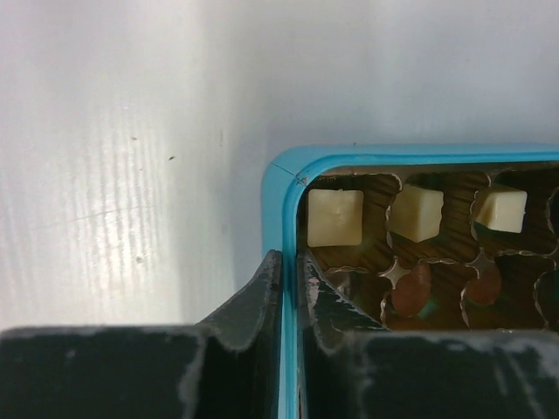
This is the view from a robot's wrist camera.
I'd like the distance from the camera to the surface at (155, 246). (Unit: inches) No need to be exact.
7 in
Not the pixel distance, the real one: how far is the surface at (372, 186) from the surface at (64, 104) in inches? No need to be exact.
6 in
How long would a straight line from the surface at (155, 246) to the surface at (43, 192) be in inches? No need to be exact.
2 in
